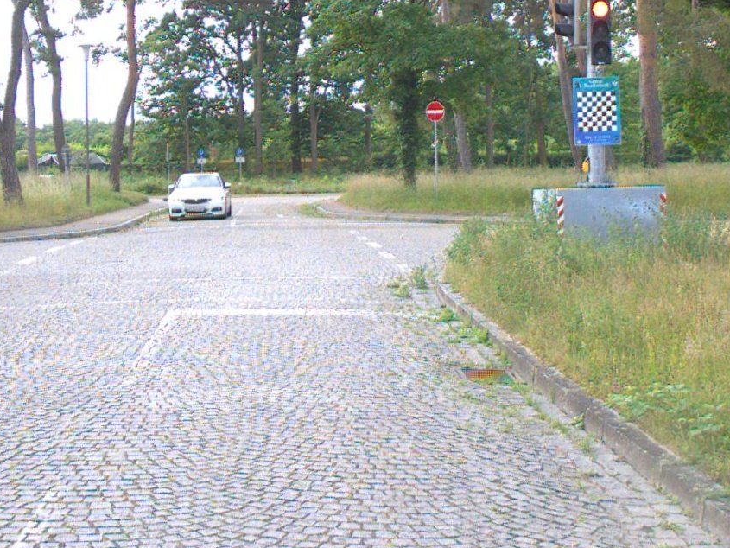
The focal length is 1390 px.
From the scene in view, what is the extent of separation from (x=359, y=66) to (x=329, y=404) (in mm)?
38208

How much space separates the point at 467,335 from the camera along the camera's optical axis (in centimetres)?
1327

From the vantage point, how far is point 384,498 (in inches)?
260

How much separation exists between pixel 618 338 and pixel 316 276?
9.65 metres

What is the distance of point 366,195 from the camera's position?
53412mm

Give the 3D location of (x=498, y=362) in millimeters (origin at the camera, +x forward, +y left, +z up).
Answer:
(11562, -1084, -689)

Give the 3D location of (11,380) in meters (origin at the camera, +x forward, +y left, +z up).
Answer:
(10.23, 2.60, -0.75)

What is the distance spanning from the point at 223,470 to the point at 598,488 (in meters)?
1.91

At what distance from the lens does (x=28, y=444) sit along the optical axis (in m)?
7.75

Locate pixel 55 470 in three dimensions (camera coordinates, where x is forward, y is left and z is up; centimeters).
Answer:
(705, 156, -94)

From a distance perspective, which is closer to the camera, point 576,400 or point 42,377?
point 576,400

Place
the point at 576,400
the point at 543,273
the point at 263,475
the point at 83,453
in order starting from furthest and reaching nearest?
the point at 543,273 → the point at 576,400 → the point at 83,453 → the point at 263,475

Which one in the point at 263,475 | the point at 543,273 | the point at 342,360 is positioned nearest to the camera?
the point at 263,475

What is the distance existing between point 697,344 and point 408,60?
3655 cm

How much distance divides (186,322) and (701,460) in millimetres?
7426

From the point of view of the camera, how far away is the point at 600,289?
1183 cm

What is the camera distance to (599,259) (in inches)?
578

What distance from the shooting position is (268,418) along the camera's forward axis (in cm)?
864

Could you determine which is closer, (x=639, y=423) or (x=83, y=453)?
(x=83, y=453)

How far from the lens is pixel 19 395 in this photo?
371 inches

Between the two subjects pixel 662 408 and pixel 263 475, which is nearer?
pixel 263 475

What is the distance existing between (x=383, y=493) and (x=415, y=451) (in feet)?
3.56

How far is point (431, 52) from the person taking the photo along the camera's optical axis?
45.3 metres
